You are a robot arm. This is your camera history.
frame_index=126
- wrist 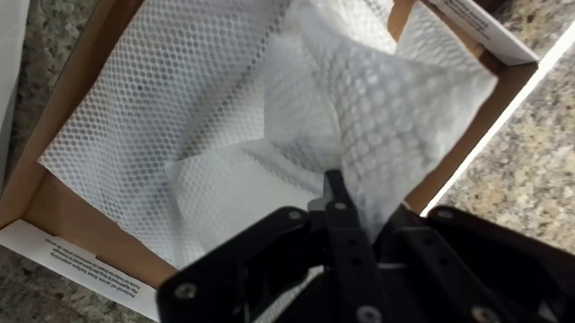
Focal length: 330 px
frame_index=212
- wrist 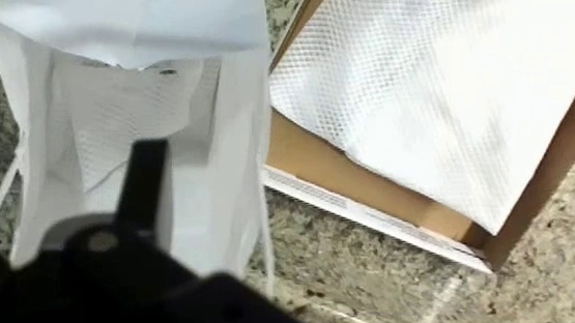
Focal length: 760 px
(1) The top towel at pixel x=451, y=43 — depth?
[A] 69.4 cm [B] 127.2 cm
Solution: [A] 69.4 cm
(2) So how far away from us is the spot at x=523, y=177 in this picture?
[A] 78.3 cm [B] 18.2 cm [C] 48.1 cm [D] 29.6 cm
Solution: [A] 78.3 cm
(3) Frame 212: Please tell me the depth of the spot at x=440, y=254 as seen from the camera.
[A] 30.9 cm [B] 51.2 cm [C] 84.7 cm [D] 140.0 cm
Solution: [C] 84.7 cm
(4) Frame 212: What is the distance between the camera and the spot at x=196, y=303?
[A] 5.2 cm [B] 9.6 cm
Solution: [B] 9.6 cm
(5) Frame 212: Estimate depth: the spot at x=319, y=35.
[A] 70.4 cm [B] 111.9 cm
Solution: [A] 70.4 cm
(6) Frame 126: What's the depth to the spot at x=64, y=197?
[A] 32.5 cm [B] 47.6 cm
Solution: [A] 32.5 cm
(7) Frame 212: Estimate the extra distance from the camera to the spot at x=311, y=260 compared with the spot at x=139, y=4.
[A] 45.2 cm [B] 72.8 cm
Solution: [A] 45.2 cm
